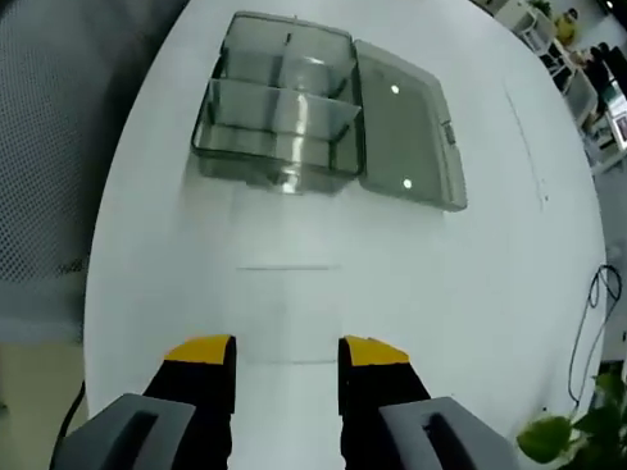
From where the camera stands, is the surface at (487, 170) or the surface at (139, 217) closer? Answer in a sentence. The surface at (139, 217) is nearer.
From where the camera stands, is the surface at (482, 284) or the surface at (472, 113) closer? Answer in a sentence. The surface at (482, 284) is nearer.
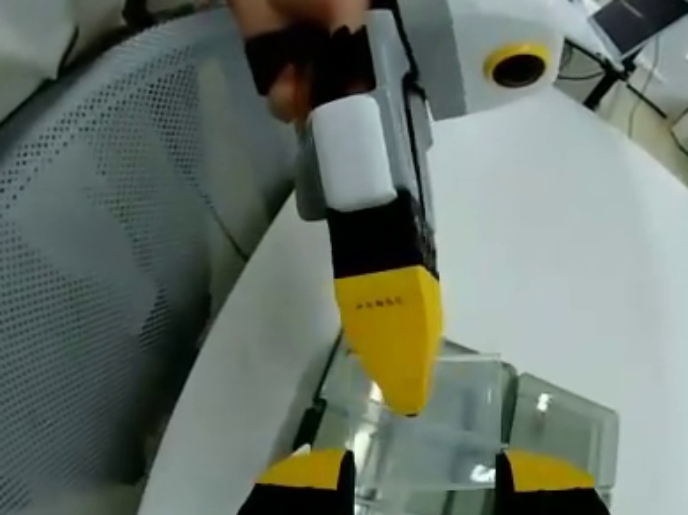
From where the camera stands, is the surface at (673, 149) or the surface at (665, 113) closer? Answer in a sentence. The surface at (673, 149) is nearer.
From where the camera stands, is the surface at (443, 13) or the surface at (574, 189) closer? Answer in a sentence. The surface at (443, 13) is nearer.
